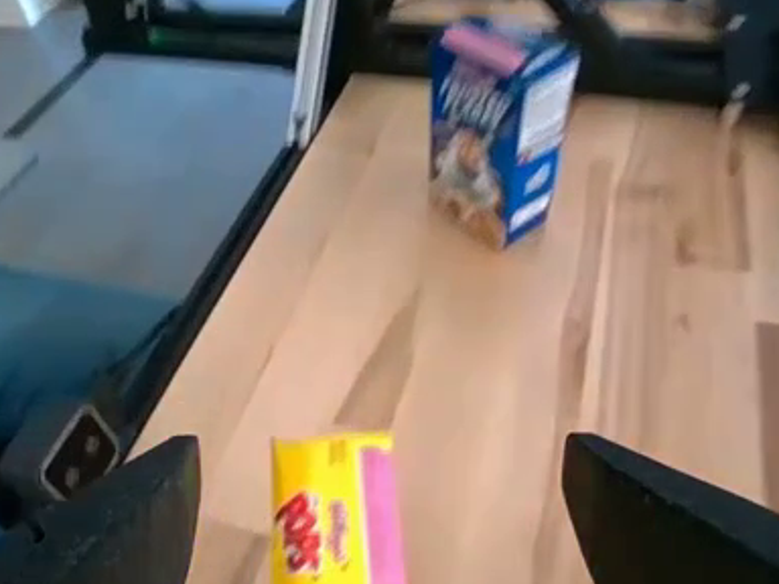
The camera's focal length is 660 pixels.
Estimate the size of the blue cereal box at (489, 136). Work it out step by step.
Physical size ≈ 12.9 cm
Endpoints: (471, 233), (511, 25)
Size in the image = √((511 - 471)² + (233 - 25)²) = 212 px
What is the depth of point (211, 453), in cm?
36.1
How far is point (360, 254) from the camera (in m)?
0.450
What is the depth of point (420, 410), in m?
0.365
